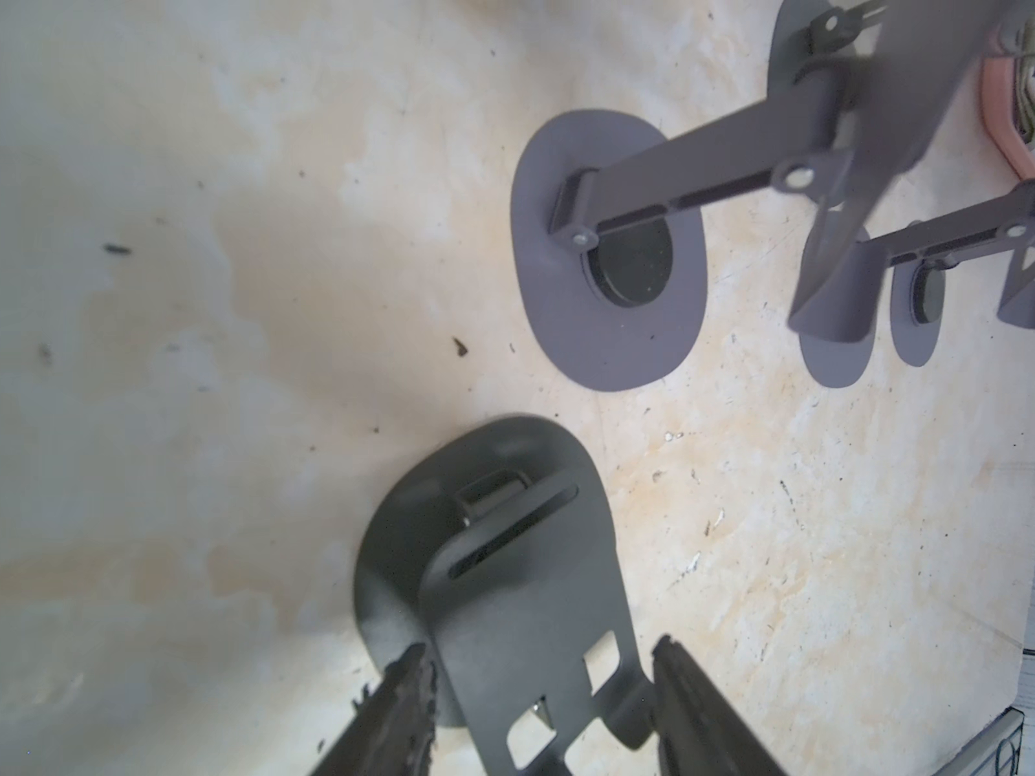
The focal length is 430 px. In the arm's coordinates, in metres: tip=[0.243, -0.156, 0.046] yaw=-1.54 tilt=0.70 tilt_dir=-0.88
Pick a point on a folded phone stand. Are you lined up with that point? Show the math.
Folded phone stand: pixel (503, 571)
Where the gripper would land if lowered straight down: (486, 613)
Offset right in the image ≈ 0.005 m
Offset up in the image ≈ 0.009 m
Image right, in the arm's axes = (cos(yaw), sin(yaw)) = (cos(-1.54), sin(-1.54)) = (0.031, -1.000)
Image up, in the arm's axes = (-sin(yaw), cos(yaw)) = (1.000, 0.031)
Move = offset right × image right + offset up × image up = 0.005 × (0.031, -1.000) + 0.009 × (1.000, 0.031) = (0.009, -0.005) m
New position = tip + move = (0.243, -0.156) + (0.009, -0.005) = (0.252, -0.161) m
Distance to move = √(0.009² + (-0.005)²) = 0.010 m
Lined up (within 0.02 m)? 0.010 < 0.02, so yes
